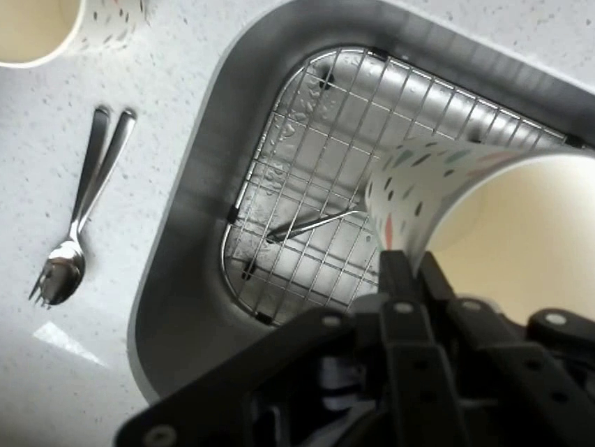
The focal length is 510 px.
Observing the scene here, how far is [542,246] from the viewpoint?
0.213 m

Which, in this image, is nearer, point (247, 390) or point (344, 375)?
point (247, 390)

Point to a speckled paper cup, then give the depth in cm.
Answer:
(545, 236), 21.2 cm

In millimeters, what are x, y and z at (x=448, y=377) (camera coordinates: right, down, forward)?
(28, 28, 93)

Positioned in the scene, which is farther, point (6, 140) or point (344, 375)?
point (6, 140)

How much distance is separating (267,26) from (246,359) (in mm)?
340

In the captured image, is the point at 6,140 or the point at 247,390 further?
the point at 6,140

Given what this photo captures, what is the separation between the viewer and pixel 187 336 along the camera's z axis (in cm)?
57.2

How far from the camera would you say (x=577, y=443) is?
73mm

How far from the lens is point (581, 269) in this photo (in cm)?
19.4

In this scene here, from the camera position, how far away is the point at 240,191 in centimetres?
62.5

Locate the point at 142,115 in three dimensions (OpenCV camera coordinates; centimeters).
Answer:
(-11.6, -8.1, 38.9)

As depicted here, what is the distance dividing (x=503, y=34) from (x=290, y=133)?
0.297m

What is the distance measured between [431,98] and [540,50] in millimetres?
227

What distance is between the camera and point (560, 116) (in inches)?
20.01

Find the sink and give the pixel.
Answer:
(176,257)

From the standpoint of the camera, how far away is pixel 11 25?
315mm

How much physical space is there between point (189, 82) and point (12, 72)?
136 millimetres

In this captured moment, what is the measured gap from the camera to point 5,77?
0.394 meters
